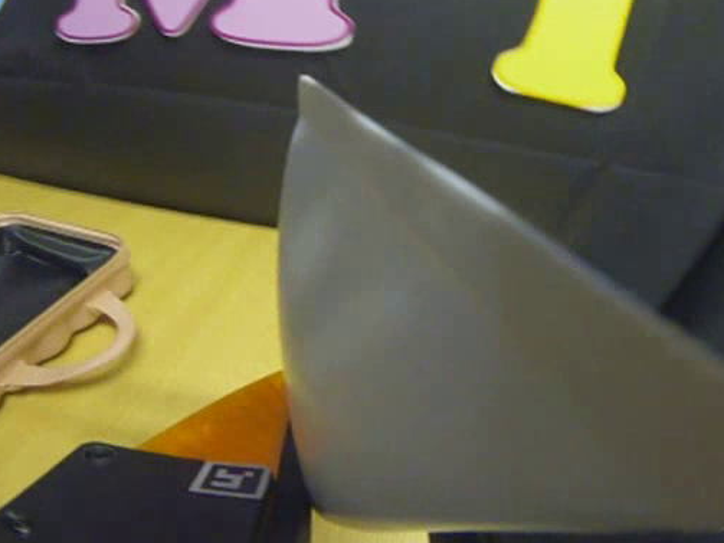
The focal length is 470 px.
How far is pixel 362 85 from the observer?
1.469ft

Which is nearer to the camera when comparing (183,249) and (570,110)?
(570,110)

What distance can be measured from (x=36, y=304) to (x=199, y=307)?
17.8 centimetres

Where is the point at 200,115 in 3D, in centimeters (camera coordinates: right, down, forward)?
(-19.1, -20.0, 48.4)

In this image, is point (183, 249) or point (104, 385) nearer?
point (104, 385)

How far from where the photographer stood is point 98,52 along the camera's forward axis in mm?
423

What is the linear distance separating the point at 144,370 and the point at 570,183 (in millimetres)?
517

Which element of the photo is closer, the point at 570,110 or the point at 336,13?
the point at 336,13

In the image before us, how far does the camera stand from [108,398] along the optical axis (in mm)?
331

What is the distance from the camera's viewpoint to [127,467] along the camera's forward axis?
7.7 cm

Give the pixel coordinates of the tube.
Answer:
(478,373)

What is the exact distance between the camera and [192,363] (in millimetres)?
391

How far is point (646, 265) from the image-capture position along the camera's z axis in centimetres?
59.0

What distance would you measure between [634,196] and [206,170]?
55.4 centimetres

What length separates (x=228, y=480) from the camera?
8.0cm

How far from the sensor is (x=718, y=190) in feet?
1.617

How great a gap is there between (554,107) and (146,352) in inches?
20.02

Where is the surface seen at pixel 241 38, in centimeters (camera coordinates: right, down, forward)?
(-13.0, -27.3, 41.3)
